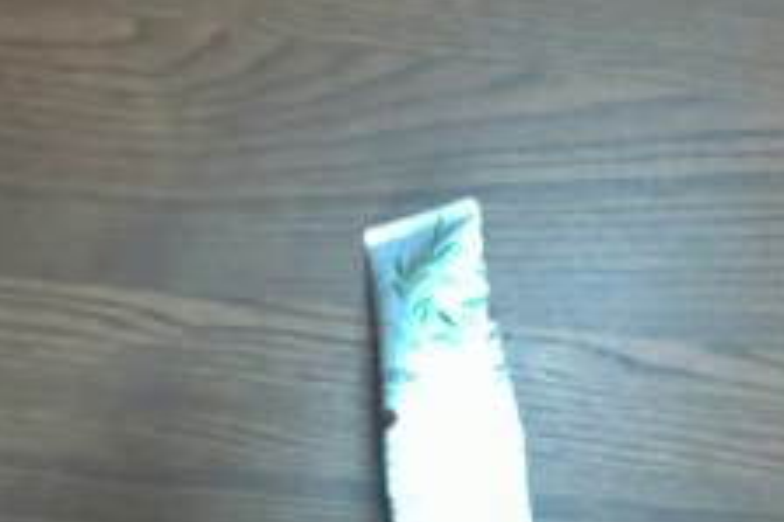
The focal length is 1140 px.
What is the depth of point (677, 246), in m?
0.53
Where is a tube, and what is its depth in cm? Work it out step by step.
Position in the image: (456, 460)
Edges: (390, 487), (523, 473)
Apparent size = √((523 - 390)² + (487 - 473)²) = 134 px
Real size ≈ 5.3 cm
Distance = focal length · real size / apparent size = 1140 · 5.3 / 134 = 45.1 cm
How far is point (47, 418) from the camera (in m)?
0.47
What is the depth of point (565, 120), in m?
0.53
